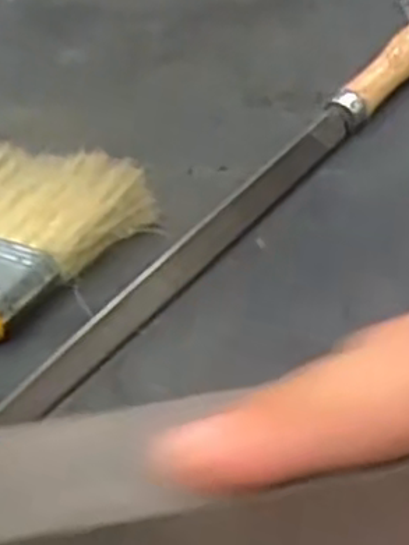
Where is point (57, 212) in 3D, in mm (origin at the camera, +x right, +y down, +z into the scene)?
(-58, -23, 362)

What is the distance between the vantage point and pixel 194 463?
142 millimetres

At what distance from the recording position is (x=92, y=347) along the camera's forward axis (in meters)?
0.319

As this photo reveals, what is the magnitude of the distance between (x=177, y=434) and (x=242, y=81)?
362mm

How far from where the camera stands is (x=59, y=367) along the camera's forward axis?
0.311m

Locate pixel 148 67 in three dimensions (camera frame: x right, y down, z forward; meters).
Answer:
(-0.031, -0.115, 0.520)

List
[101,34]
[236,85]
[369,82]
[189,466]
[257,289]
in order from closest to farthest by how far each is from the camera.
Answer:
[189,466] → [257,289] → [369,82] → [236,85] → [101,34]

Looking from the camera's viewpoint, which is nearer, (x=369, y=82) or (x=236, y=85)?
(x=369, y=82)

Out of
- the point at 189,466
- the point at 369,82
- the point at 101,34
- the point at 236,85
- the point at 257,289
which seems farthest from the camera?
the point at 101,34

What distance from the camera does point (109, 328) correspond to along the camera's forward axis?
1.064 ft

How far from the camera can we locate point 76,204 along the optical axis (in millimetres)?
362

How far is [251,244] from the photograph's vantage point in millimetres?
364

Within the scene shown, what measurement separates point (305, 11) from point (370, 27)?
4.3 centimetres

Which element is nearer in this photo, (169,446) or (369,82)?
(169,446)

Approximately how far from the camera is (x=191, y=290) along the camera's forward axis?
1.127 ft

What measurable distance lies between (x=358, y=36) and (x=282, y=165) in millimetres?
176

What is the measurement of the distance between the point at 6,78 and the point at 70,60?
38mm

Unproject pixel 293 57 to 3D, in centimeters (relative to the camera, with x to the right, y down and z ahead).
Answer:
(4.8, -11.5, 49.6)

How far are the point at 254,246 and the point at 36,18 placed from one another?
1.003ft

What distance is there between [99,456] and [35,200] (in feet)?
0.758

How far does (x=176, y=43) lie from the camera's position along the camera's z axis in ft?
1.764

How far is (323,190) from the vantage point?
38.7 centimetres
